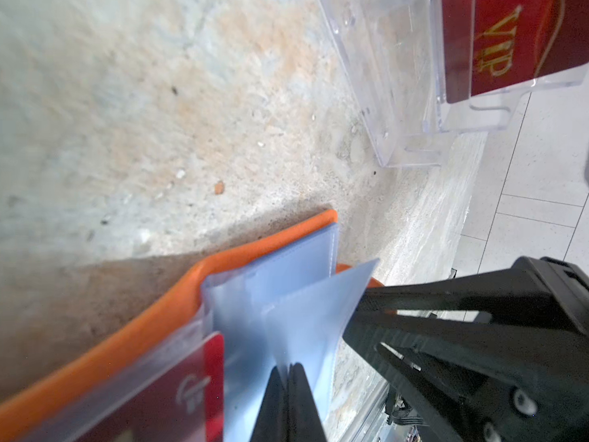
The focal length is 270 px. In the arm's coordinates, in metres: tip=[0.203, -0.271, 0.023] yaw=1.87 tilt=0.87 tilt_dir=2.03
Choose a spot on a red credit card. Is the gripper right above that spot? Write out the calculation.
Red credit card: pixel (533, 30)
Spot straight below the gripper: (263, 365)
Gap right in the image ≈ 0.105 m
Gap up in the image ≈ 0.111 m
Image right, in the arm's axes = (cos(yaw), sin(yaw)) = (cos(1.87), sin(1.87)) = (-0.295, 0.956)
Image up, in the arm's axes = (-sin(yaw), cos(yaw)) = (-0.956, -0.295)
Move = gap right × image right + gap up × image up = 0.105 × (-0.295, 0.956) + 0.111 × (-0.956, -0.295) = (-0.137, 0.068) m
New position = tip + move = (0.203, -0.271) + (-0.137, 0.068) = (0.066, -0.203) m
Distance to move = √((-0.137)² + 0.068²) = 0.153 m
Lined up (within 0.02 m)? 0.153 ≥ 0.02, so no
